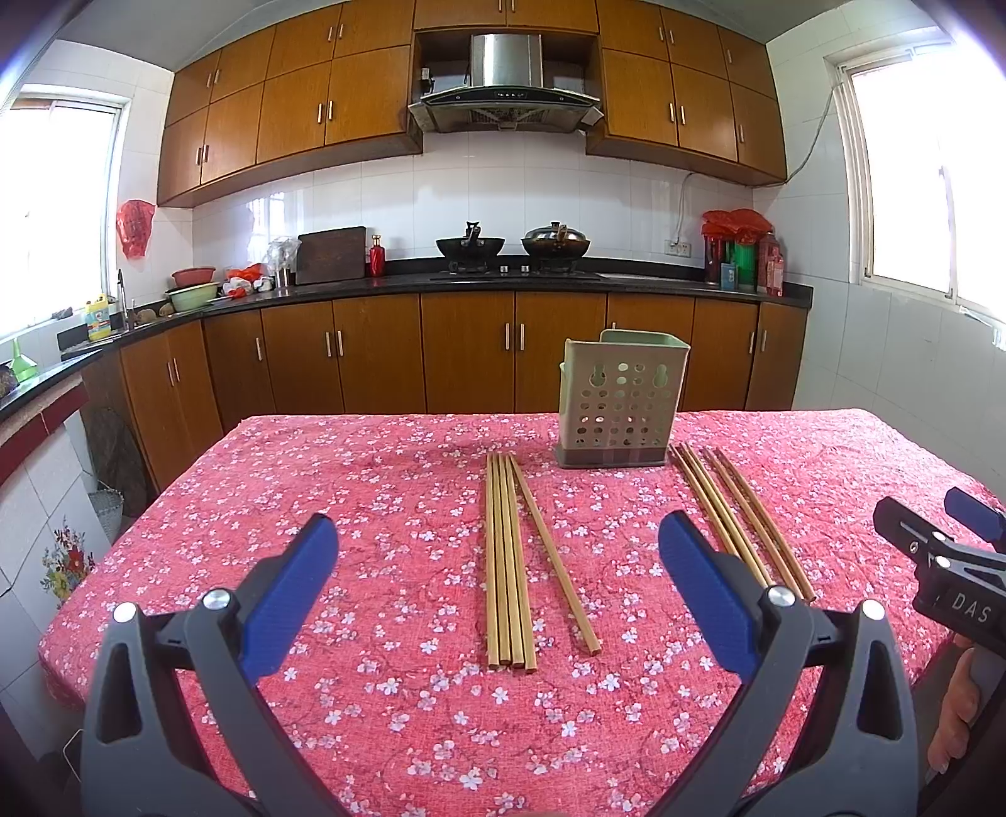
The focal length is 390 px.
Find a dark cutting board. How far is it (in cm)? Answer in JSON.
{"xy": [330, 253], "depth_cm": 182.1}
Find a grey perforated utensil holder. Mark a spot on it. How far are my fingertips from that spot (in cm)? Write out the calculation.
Where the fingertips would meet: pixel (500, 511), depth ≈ 13.1 cm
Grey perforated utensil holder: pixel (620, 389), depth ≈ 38.0 cm
Forward = object depth - fingertip depth = 38.0 - 13.1 = 24.9 cm
Right of the fingertips ≈ 12.2 cm
Down from the fingertips ≈ -5.6 cm
Straight-line distance = √(forward² + right² + down²) = √(24.9² + 12.2² + (-5.6)²) = 28.3 cm
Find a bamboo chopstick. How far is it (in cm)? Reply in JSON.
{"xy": [532, 506], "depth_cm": 34.4}
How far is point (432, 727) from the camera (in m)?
0.15
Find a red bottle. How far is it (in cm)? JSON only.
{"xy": [375, 251], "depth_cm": 181.6}
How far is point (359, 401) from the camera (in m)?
1.61
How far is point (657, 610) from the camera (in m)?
0.23
